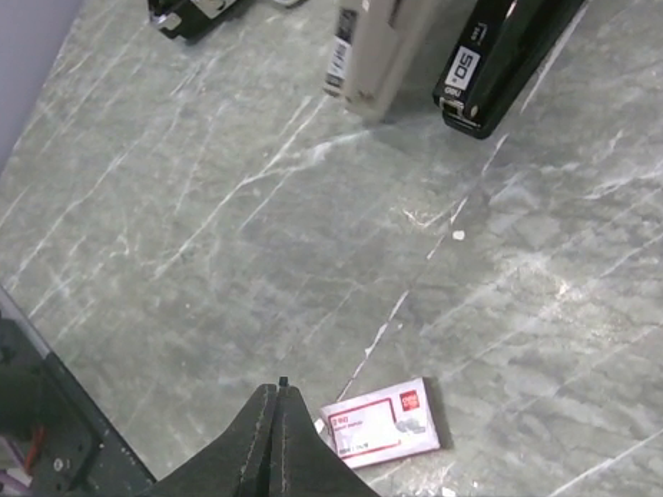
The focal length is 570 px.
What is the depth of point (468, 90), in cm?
29.4
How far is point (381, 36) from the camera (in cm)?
30.6
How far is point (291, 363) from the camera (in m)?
0.367
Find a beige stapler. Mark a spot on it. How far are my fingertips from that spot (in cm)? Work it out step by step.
Where the fingertips would meet: at (278, 398), depth ~ 14.9 cm
Beige stapler: at (381, 43), depth ~ 30.8 cm
Ahead = object depth - fingertip depth = 30.8 - 14.9 = 15.9 cm
Right of the fingertips ~ 5.1 cm
Down from the fingertips ~ -17.5 cm
Straight-line distance = sqrt(ahead**2 + right**2 + down**2) = sqrt(15.9**2 + 5.1**2 + (-17.5)**2) = 24.2 cm
